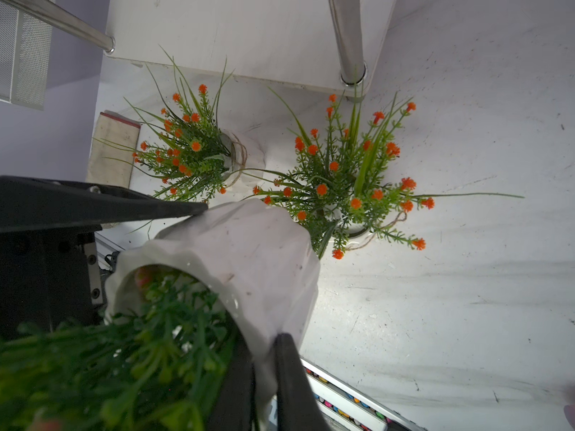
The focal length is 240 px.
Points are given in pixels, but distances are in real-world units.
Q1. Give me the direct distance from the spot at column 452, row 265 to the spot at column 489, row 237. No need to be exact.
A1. Approx. 5cm.

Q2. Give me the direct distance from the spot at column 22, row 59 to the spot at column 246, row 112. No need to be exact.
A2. Approx. 37cm.

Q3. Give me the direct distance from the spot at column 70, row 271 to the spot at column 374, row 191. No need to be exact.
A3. Approx. 21cm.

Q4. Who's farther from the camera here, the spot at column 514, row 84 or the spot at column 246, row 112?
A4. The spot at column 246, row 112.

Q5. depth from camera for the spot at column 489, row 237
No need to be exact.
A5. Approx. 32cm.

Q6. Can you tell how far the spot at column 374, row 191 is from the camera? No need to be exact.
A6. Approx. 20cm.

